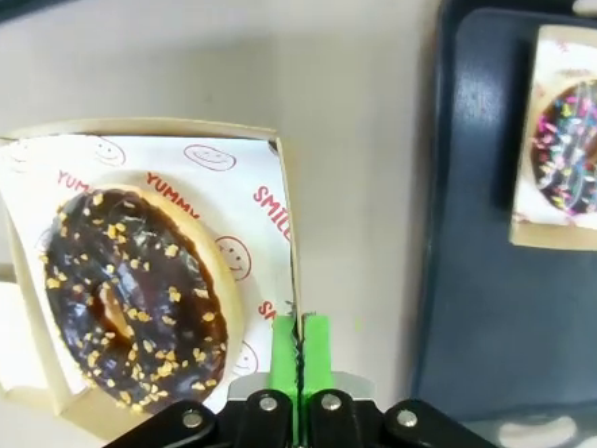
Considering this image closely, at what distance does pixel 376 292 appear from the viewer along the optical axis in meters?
0.371

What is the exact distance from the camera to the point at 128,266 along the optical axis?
14.6 centimetres

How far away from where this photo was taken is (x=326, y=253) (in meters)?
0.360

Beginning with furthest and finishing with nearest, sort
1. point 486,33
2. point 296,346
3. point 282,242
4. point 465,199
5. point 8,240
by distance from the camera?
point 8,240
point 465,199
point 486,33
point 282,242
point 296,346

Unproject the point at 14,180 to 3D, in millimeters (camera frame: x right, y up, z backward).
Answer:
(-103, 16, -157)

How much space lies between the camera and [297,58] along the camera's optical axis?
307mm

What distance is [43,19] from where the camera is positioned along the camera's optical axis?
0.301 m

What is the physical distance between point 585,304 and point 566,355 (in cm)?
5.4

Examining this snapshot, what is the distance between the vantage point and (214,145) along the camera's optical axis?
140 millimetres

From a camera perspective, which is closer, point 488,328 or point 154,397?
point 154,397

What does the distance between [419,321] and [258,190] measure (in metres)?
0.260

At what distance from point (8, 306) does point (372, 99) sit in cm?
35.0

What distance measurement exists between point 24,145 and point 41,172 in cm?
1.1

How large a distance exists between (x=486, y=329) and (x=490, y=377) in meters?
0.054

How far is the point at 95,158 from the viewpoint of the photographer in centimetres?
14.8

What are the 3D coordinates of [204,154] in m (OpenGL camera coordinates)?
(-0.028, 0.020, -0.142)

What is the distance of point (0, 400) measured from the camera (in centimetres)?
45.2

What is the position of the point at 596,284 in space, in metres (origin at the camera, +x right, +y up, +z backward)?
(0.248, -0.051, -0.353)

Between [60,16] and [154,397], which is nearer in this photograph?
[154,397]

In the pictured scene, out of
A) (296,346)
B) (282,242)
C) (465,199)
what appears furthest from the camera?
(465,199)

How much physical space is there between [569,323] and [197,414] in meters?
0.375

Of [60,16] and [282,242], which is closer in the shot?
[282,242]

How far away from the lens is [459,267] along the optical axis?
35.3 centimetres
